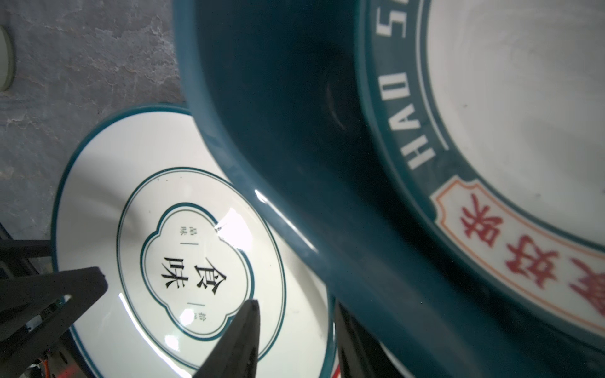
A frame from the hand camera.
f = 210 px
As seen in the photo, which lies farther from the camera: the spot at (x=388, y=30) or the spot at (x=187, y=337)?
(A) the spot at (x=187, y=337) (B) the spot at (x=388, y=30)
(A) the spot at (x=187, y=337)
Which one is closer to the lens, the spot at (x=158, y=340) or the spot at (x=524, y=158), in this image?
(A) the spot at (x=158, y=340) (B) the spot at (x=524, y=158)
(B) the spot at (x=524, y=158)
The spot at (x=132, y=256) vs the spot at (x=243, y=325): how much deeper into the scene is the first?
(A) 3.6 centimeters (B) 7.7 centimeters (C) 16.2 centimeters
(B) 7.7 centimeters
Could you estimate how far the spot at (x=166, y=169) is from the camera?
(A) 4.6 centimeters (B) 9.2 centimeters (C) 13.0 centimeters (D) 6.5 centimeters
(C) 13.0 centimeters
